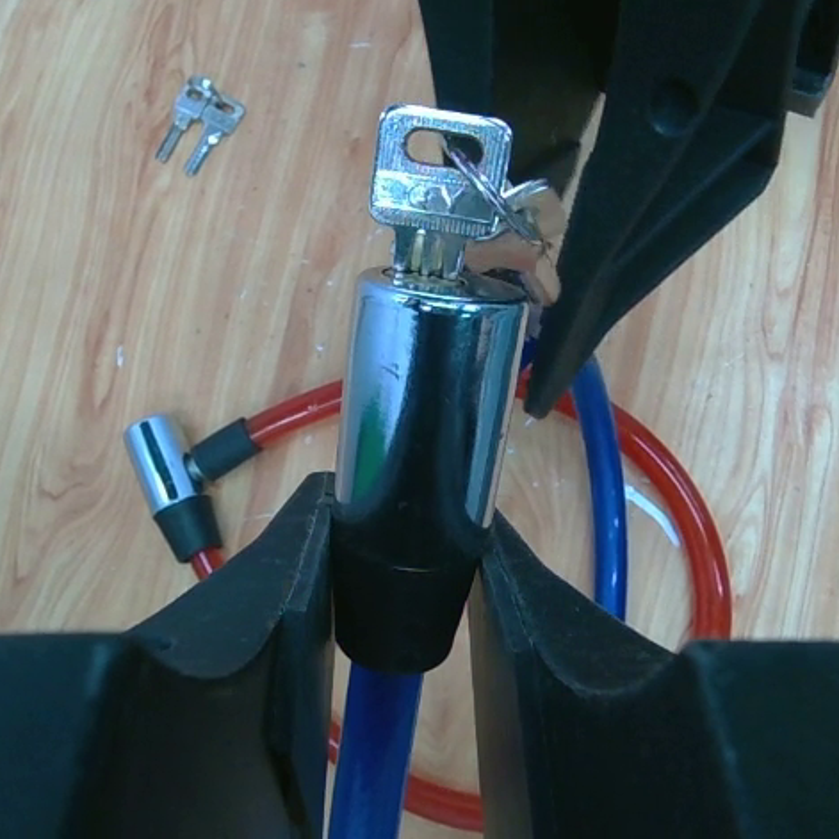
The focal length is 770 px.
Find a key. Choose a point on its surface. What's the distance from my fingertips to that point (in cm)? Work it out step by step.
Where the fingertips would meet: pixel (417, 515), depth ≈ 14.9 cm
Key: pixel (195, 95), depth ≈ 36.5 cm
Forward = object depth - fingertip depth = 36.5 - 14.9 = 21.6 cm
Right of the fingertips ≈ -10.7 cm
Down from the fingertips ≈ -17.3 cm
Straight-line distance = √(forward² + right² + down²) = √(21.6² + (-10.7)² + (-17.3)²) = 29.7 cm
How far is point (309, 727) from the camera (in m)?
0.088
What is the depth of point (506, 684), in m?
0.089
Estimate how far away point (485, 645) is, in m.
0.113
